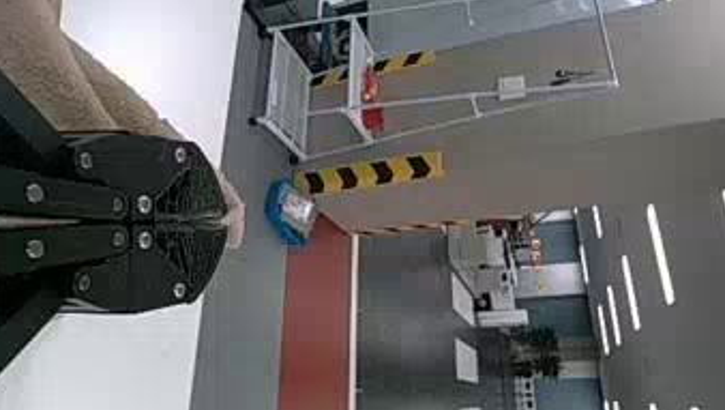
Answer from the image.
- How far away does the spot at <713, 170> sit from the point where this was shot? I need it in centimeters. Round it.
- 219cm
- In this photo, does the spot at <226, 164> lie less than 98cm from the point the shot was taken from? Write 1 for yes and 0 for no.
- 0
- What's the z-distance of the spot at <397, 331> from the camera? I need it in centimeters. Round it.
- 404cm
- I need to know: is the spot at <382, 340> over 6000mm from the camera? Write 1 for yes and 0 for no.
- 0
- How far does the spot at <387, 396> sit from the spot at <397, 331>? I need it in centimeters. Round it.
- 62cm
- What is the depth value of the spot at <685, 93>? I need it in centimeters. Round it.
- 190cm
